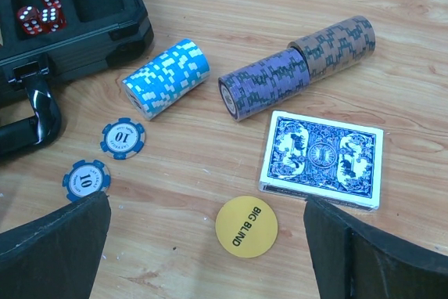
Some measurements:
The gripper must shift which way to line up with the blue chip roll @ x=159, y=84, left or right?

Left.

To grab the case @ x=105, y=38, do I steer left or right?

Left.

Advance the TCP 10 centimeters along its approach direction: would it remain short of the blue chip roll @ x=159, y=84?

Yes.

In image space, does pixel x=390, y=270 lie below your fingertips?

Yes.

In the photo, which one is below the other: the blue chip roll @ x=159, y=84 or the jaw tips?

The jaw tips.

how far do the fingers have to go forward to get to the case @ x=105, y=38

178 millimeters.

